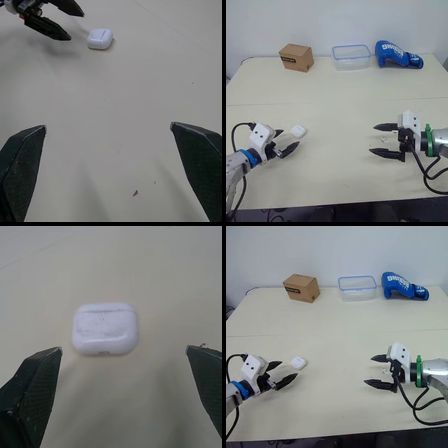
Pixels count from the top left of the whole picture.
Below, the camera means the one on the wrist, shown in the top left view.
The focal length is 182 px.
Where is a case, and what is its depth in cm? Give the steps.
Location: (99, 38)
Opposite edges: (87, 38), (112, 38)
Apparent size = 112 - 87 = 25 px
Physical size ~ 4.6 cm
Distance from the camera = focal length * physical size / apparent size = 182 * 4.6 / 25 = 33.5 cm
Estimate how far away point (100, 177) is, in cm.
18.2
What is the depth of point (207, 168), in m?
0.07
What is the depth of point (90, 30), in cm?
37.3
